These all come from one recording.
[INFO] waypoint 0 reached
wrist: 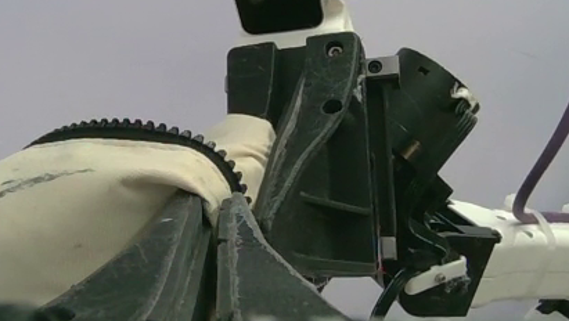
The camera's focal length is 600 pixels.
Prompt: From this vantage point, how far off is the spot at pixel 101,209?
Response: Around 14.6 cm.

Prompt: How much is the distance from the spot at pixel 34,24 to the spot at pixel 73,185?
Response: Around 71.0 cm.

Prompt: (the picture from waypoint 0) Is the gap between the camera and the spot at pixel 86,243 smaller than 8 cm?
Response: No.

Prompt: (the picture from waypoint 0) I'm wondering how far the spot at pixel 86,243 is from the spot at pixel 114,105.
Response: Around 65.4 cm.

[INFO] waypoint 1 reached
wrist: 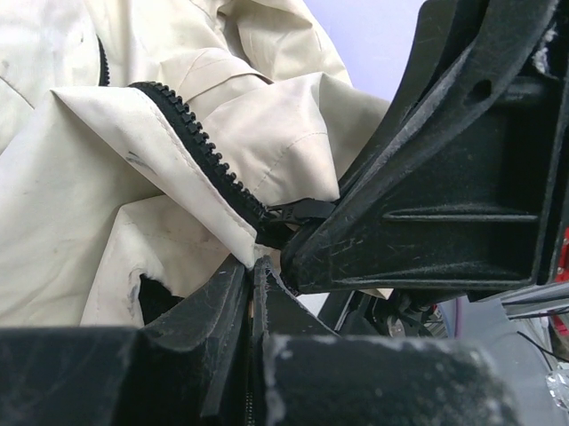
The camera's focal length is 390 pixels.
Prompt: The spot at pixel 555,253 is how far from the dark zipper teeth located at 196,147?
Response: Around 12.2 cm.

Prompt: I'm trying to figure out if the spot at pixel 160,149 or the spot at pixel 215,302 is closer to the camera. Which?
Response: The spot at pixel 215,302.

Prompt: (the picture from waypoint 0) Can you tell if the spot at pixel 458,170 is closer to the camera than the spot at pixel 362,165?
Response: No.

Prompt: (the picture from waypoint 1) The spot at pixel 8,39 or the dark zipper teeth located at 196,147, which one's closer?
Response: The dark zipper teeth located at 196,147.

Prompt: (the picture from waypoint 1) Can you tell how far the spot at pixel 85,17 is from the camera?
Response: Around 20.4 cm.

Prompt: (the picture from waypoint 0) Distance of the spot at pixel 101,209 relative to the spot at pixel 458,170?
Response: Around 69.2 cm.

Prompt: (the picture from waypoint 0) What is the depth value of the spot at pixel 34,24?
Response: Around 76.9 cm.

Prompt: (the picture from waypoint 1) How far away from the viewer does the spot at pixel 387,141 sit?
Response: Around 13.4 cm.

